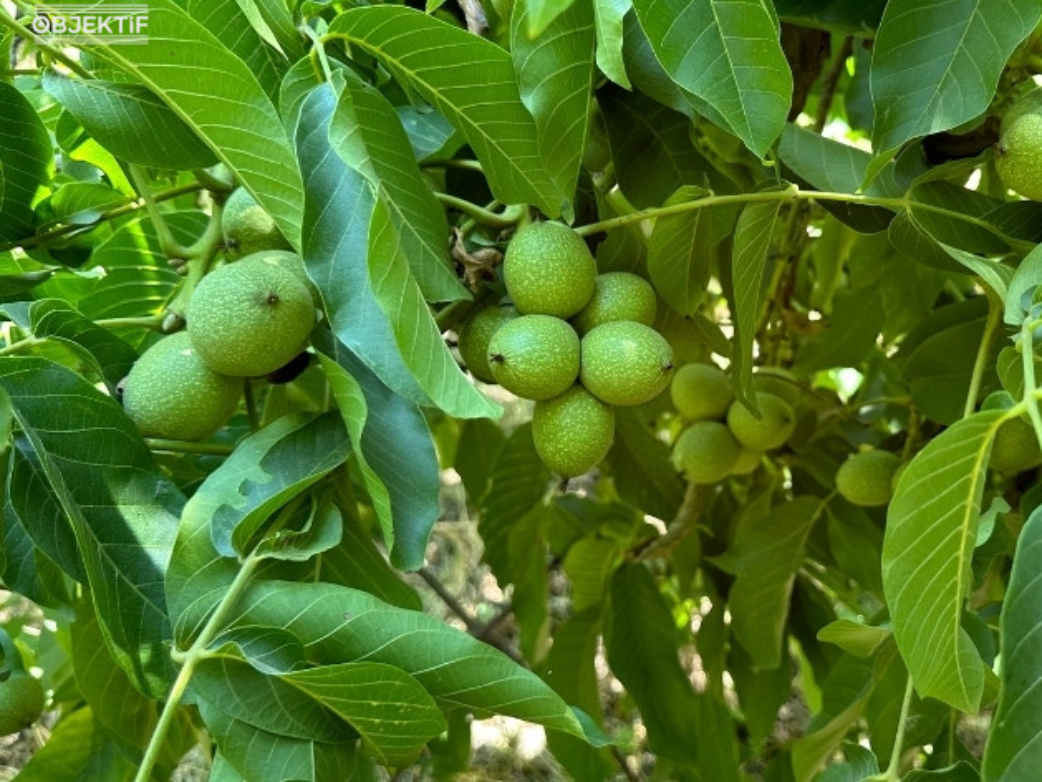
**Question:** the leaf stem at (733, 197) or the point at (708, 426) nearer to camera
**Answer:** The leaf stem at (733, 197)

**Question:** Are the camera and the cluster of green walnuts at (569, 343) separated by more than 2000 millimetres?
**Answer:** Nope

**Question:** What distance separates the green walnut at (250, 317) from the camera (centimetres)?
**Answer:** 65.6 centimetres

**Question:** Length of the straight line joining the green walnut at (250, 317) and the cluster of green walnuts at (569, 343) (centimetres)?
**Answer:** 12.1 centimetres

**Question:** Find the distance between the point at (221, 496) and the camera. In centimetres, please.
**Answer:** 64.3 centimetres

